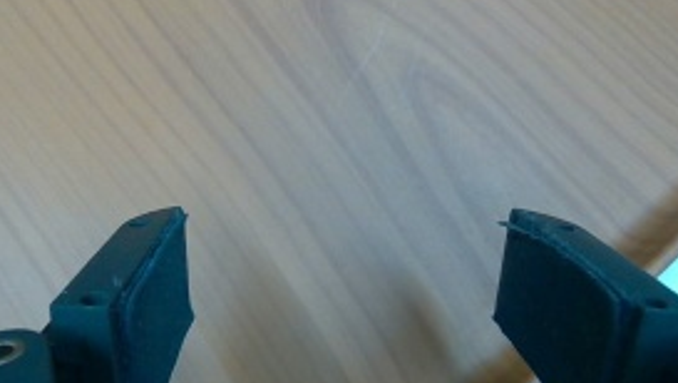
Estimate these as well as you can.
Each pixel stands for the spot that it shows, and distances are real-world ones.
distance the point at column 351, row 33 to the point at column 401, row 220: 53 mm
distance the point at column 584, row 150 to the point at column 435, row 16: 52 mm
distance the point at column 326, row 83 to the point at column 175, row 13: 46 mm
